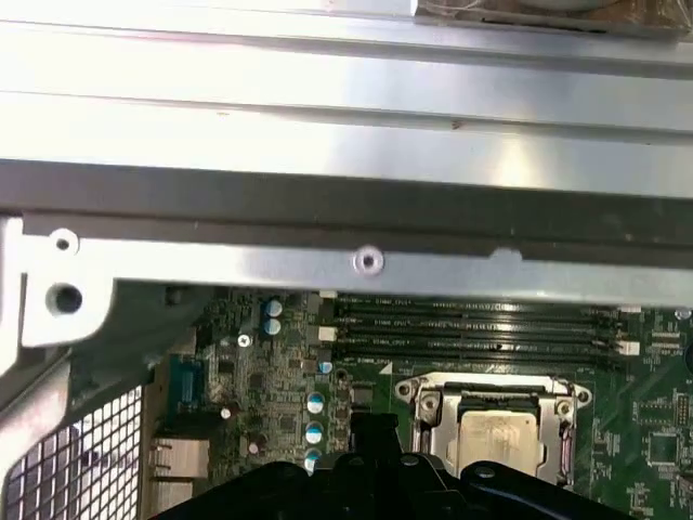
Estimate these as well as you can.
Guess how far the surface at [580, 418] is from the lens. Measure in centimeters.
22.2 centimeters

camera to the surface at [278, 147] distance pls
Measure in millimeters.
244 millimeters

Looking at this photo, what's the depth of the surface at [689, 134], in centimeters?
25.3 centimeters

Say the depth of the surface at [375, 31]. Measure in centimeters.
24.6 centimeters

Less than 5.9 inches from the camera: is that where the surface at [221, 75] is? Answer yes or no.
no

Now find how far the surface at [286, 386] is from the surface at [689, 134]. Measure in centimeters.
27.5 centimeters

